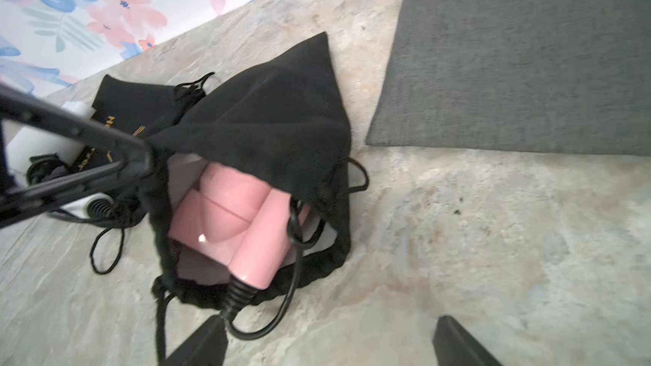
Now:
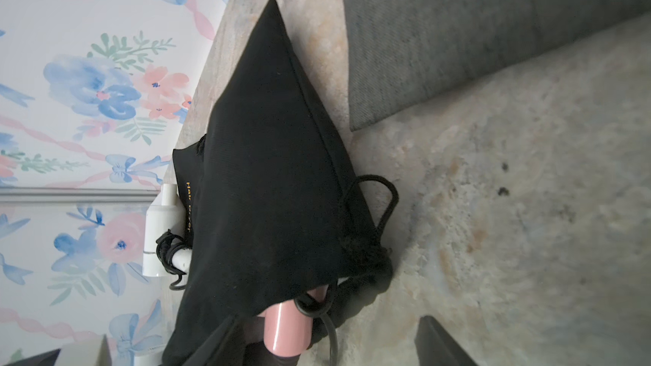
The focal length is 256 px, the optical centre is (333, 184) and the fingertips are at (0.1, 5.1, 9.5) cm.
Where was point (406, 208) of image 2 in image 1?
[391, 207]
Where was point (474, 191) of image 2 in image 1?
[440, 208]
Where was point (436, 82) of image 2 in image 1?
[438, 139]
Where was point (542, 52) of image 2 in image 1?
[496, 148]
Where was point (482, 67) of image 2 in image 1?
[465, 143]
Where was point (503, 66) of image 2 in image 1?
[475, 148]
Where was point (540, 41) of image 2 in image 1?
[495, 143]
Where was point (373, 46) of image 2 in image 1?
[406, 101]
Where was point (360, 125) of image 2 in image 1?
[374, 143]
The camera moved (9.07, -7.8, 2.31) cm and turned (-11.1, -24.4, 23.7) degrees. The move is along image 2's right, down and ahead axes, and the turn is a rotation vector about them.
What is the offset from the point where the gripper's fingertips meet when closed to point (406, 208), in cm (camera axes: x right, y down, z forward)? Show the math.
Same point in image 1: (391, 207)
Lens distortion: small
Without the rotation = (391, 207) rotated by (11.1, 24.4, -23.7) degrees = (520, 100)
Disparity in x = 520 - 406 = 114 px
Pixels from centre = 520 - 333 = 187 px
Depth = (focal length × move right - pixels from centre × move ahead) / disparity = (256 × 9.07 - 187 × 2.31) / 114 = (2321.92 - 431.97) / 114 = 1889.95 / 114 = 16.6 cm
Right of the camera = (x - centre x) × depth / focal length = (406 - 333) × 16.6 / 256 = 4.7 cm
Down from the camera = (y - centre y) × depth / focal length = (208 - 184) × 16.6 / 256 = 1.6 cm
From the fingertips = (right, down, depth) - fingertips = (4.7, 1.6, 16.6) - (0.1, 5.1, 9.5) = (4.6, -3.5, 7.1) cm
Would closing now pinch that exact spot? no
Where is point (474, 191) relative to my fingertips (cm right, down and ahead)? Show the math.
Same point in image 1: (440, 208)
Lens distortion: small
Without the rotation = (440, 208) rotated by (11.1, 24.4, -23.7) degrees = (598, 68)
Disparity in x = 598 - 474 = 124 px
Pixels from centre = 598 - 333 = 265 px
Depth = (focal length × move right - pixels from centre × move ahead) / disparity = (256 × 9.07 - 265 × 2.31) / 124 = (2321.92 - 612.15) / 124 = 1709.77 / 124 = 13.8 cm
Right of the camera = (x - centre x) × depth / focal length = (474 - 333) × 13.8 / 256 = 7.6 cm
Down from the camera = (y - centre y) × depth / focal length = (191 - 184) × 13.8 / 256 = 0.4 cm
From the fingertips = (right, down, depth) - fingertips = (7.6, 0.4, 13.8) - (0.1, 5.1, 9.5) = (7.5, -4.7, 4.3) cm
Would closing now pinch that exact spot? no
